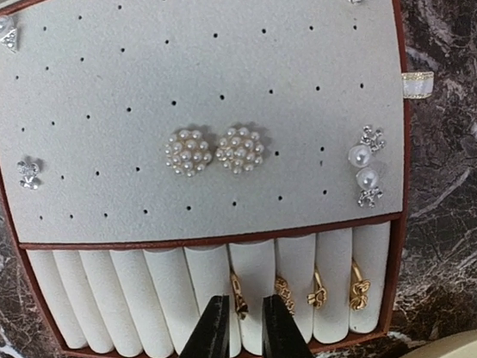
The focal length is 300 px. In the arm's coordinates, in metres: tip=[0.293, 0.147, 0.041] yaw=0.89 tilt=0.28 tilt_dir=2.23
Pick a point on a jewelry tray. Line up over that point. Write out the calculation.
Jewelry tray: at (145, 45)
Where the gripper would land: (245, 298)
Offset right in the picture ≈ -0.029 m
Offset up in the picture ≈ 0.087 m
Picture right, in the arm's axes = (cos(yaw), sin(yaw)) = (cos(0.89), sin(0.89)) = (0.629, 0.777)
Picture up, in the arm's axes = (-sin(yaw), cos(yaw)) = (-0.777, 0.629)
Move = offset right × picture right + offset up × picture up = -0.029 × (0.629, 0.777) + 0.087 × (-0.777, 0.629) = (-0.086, 0.032) m
New position = tip + move = (0.293, 0.147) + (-0.086, 0.032) = (0.207, 0.179) m
Length of the move = √((-0.086)² + 0.032²) = 0.092 m
Lined up already (within 0.02 m)? 0.092 ≥ 0.02, so no
